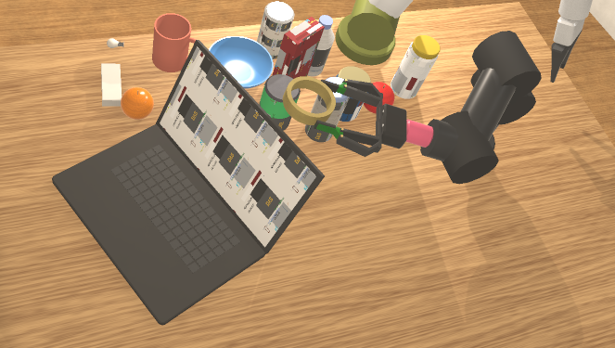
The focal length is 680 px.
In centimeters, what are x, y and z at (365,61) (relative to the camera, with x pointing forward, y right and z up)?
(160.3, 13.7, 26.5)

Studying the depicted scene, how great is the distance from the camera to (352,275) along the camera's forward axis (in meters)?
1.30

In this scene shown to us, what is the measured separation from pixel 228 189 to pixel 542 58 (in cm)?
96.5

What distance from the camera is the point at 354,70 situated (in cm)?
145.0

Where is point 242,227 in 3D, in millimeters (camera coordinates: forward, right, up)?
(1288, -124, -102)

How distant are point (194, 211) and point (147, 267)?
0.14 meters

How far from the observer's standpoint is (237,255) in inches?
49.34

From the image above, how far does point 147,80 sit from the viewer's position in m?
1.44

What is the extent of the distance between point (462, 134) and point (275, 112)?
0.38 m

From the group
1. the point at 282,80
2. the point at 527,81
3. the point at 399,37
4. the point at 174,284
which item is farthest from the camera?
the point at 399,37

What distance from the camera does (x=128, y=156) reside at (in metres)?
1.31

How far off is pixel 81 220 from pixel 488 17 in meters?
1.19

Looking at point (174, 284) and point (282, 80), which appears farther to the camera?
point (282, 80)

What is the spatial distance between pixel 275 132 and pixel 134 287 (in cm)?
36.6

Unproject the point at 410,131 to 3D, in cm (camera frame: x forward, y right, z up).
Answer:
(123.2, 18.6, 7.7)

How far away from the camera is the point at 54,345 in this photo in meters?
1.10

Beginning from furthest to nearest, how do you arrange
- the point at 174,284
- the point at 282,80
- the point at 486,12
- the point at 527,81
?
the point at 486,12 → the point at 282,80 → the point at 527,81 → the point at 174,284

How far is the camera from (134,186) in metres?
1.28

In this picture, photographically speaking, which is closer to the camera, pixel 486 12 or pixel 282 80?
pixel 282 80

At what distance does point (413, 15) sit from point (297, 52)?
19.81 inches

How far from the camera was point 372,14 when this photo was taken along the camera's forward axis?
4.929 ft

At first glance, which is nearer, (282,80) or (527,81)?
(527,81)

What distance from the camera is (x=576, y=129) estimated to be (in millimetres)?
1666
